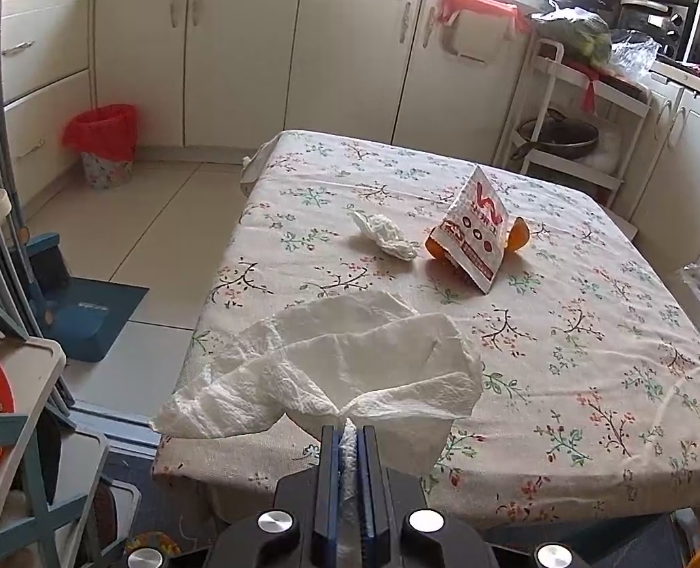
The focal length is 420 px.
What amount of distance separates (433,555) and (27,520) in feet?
1.208

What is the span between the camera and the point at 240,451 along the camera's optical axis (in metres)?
0.187

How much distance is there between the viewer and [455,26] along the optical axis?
1035 millimetres

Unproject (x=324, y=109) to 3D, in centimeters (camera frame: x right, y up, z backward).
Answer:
(-8.3, 59.4, -133.3)

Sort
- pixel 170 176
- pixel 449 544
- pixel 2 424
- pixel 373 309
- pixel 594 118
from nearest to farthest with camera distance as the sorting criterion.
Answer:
pixel 449 544, pixel 373 309, pixel 2 424, pixel 594 118, pixel 170 176

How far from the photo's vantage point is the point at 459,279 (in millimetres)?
346

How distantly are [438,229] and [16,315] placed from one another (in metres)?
0.561

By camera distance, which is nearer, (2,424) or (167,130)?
(2,424)

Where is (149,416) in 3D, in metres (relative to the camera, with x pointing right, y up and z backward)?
(-0.353, -0.225, -0.649)

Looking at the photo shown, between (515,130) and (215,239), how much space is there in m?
1.007

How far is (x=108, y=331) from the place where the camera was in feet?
2.452

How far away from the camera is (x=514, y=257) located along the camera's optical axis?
39.7cm

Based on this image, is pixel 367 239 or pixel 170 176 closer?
pixel 367 239

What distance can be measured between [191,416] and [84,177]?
1572 mm

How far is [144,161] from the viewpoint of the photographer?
144.2 cm

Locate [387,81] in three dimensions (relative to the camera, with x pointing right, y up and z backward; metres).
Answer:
(0.125, 0.670, -1.263)

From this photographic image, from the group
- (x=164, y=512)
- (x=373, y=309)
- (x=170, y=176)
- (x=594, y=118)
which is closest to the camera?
(x=373, y=309)

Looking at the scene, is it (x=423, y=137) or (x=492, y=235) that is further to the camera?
(x=423, y=137)

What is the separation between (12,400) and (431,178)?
52.2 cm

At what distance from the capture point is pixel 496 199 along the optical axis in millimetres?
416

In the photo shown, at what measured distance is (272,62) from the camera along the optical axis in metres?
1.228

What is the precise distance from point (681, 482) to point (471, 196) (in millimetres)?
306

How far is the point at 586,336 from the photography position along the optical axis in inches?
12.41
